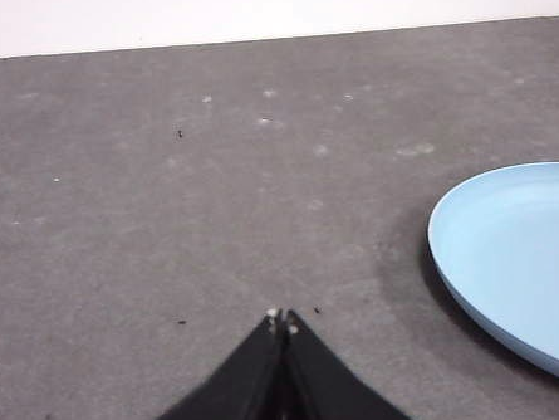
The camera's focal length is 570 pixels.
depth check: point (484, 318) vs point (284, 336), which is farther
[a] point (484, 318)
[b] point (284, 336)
[a]
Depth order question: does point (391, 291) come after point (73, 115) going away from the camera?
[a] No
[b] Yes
[a]
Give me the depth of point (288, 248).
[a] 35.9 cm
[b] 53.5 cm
[a]
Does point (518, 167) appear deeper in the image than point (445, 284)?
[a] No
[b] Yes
[b]
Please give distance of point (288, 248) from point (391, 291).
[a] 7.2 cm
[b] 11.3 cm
[a]
